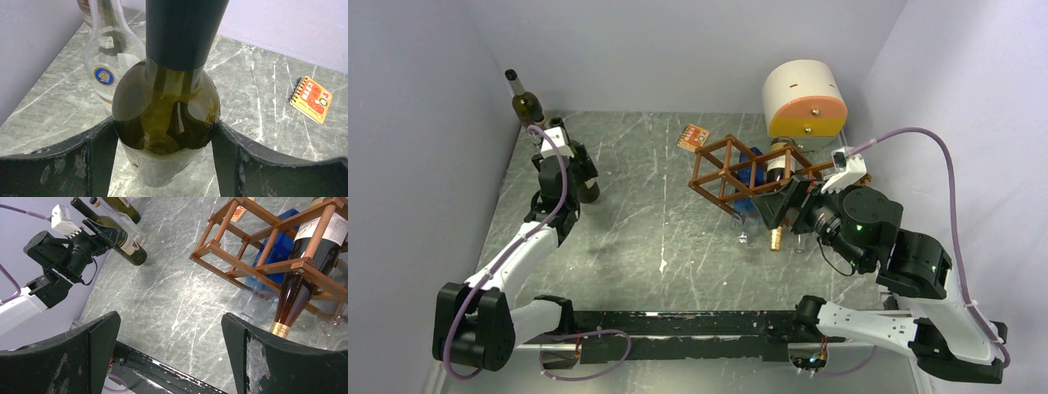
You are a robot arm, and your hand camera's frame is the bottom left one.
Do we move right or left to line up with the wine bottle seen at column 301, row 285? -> right
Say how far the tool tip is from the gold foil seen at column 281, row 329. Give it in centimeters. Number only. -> 26
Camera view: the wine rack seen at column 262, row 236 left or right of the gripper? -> right
